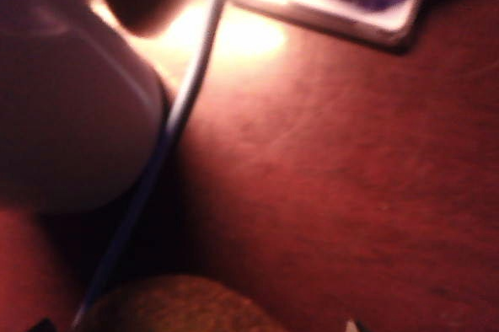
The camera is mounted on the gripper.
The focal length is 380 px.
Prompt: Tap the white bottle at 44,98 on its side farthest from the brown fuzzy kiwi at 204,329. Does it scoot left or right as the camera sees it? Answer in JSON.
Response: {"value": "right"}

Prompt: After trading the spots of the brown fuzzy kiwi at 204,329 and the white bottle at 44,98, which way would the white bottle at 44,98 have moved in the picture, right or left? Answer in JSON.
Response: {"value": "right"}

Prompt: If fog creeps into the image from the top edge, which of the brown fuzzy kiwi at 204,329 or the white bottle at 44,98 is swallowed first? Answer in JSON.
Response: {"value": "the white bottle"}

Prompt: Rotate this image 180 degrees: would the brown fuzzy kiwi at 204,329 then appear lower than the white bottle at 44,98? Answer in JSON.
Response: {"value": "no"}

